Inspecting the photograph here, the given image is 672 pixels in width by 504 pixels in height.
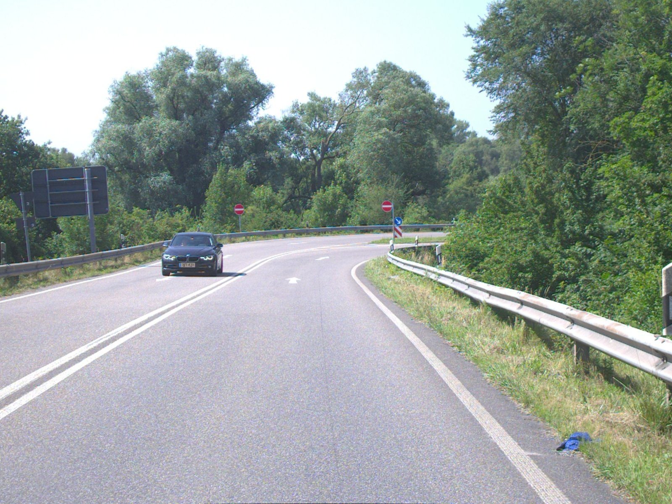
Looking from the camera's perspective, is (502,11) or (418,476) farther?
(502,11)

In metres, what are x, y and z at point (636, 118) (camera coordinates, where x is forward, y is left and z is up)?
(56.49, -11.76, 5.18)

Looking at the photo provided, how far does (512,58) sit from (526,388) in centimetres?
5991

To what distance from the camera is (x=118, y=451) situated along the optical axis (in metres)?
9.69

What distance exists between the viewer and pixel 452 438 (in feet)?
34.5

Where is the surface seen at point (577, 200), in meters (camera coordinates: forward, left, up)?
(43.19, -7.22, 1.51)

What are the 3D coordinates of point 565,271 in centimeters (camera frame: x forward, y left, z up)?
(4330, -690, -58)

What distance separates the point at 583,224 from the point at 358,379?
29192 mm

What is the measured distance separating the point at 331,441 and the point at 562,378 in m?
4.62

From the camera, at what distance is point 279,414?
1179cm

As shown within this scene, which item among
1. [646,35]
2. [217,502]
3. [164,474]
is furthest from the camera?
[646,35]

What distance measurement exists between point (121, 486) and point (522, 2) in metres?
63.6

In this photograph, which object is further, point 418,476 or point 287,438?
point 287,438

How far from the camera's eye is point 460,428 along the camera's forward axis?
11.1 meters

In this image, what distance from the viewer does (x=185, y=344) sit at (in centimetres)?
1846

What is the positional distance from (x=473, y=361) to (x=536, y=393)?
4025 mm

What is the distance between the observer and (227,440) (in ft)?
34.2

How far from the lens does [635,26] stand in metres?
59.1

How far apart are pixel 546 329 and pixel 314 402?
6791mm

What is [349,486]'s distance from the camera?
28.2ft

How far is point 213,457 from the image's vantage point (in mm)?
9625

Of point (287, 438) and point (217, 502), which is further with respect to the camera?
point (287, 438)

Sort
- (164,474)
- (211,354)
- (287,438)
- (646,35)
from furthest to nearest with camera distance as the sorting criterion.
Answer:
1. (646,35)
2. (211,354)
3. (287,438)
4. (164,474)
